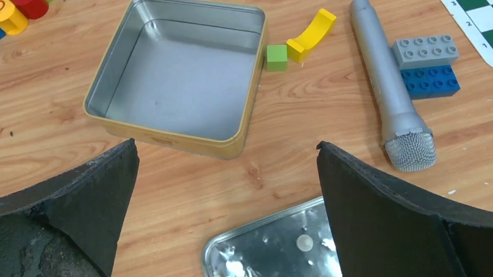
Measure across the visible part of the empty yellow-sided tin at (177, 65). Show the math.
Actual size ≈ 18.9 cm
Edge pixels: (160, 144), (192, 0)
Size in the image = √((192 - 160)² + (144 - 0)²) = 148 px
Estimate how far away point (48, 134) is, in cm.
39.9
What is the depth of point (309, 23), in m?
0.438
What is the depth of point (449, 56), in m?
0.355
